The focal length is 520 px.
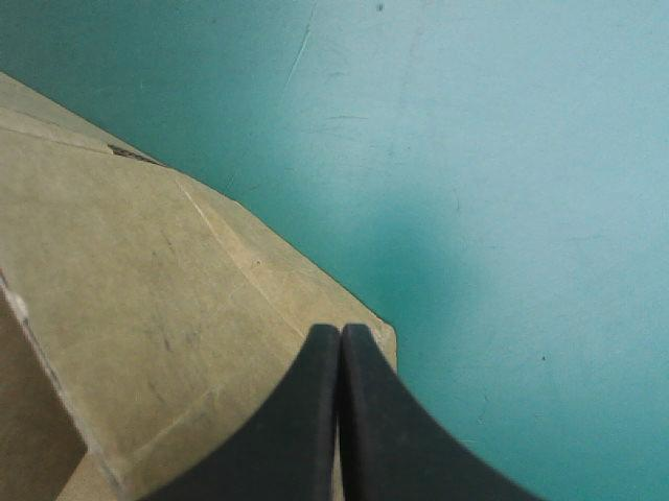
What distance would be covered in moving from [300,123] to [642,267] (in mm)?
173

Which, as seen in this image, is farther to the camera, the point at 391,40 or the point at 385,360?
the point at 391,40

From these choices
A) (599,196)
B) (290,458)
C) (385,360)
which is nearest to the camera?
(290,458)

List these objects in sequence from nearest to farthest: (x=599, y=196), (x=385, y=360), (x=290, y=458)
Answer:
(x=290, y=458)
(x=385, y=360)
(x=599, y=196)

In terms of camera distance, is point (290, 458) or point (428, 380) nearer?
point (290, 458)

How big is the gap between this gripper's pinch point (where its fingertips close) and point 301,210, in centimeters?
14.1

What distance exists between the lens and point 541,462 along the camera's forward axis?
248 mm

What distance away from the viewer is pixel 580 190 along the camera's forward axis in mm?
240

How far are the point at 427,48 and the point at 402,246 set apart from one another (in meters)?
0.095

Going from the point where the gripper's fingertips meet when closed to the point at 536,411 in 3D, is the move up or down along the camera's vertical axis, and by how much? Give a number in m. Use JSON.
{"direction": "down", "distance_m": 0.056}

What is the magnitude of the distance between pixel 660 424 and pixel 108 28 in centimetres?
32.9

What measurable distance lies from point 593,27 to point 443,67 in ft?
0.222

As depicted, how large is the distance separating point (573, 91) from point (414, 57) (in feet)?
0.243

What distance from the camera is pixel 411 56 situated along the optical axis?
24.7 centimetres

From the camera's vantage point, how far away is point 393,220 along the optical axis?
0.826 ft

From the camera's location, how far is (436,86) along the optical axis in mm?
246

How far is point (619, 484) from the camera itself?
0.800 ft

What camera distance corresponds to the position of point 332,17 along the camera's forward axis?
250mm

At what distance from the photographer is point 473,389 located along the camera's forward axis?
251 millimetres

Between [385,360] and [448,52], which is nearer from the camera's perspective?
[385,360]

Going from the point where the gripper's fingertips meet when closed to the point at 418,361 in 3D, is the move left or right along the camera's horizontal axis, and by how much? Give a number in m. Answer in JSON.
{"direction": "right", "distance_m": 0.040}

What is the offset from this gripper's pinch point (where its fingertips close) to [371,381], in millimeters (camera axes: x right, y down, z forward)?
(5, -5, -31)

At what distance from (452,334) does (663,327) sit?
94 mm

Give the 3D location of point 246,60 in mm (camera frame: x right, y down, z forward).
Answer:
(-43, -82, 256)

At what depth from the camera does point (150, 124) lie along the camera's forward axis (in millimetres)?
265

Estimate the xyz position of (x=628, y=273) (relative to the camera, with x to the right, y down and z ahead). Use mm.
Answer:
(135, 22, 239)

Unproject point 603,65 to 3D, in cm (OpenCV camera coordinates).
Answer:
(12.2, -7.3, 23.6)
